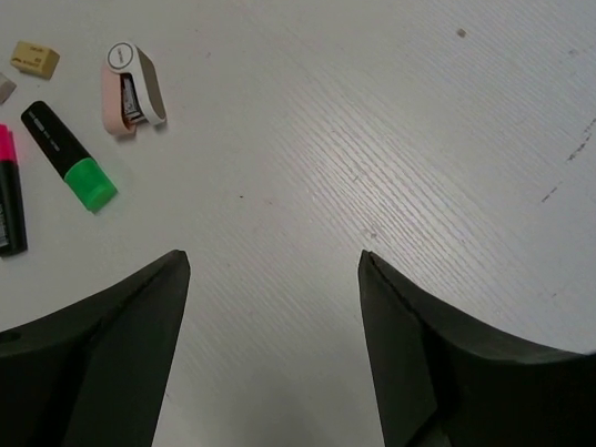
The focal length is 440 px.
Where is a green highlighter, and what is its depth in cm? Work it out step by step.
Pixel: (62, 149)
Edges: (55, 165), (80, 145)
Size in pixels = sqrt((80 - 55)^2 + (165 - 145)^2) = 32 px
Real size: about 2.4 cm
Distance from the camera = focal length * real size / size in pixels = 440 * 2.4 / 32 = 33.0 cm
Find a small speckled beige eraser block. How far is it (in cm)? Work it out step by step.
Pixel: (36, 60)
Edges: (14, 52), (56, 67)
Size in pixels = sqrt((56 - 14)^2 + (67 - 52)^2) = 45 px
Real size: about 3.6 cm
Distance from the camera = focal length * real size / size in pixels = 440 * 3.6 / 45 = 35.2 cm
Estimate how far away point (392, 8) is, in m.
0.32
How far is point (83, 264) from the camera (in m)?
0.33
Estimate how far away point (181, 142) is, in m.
0.33
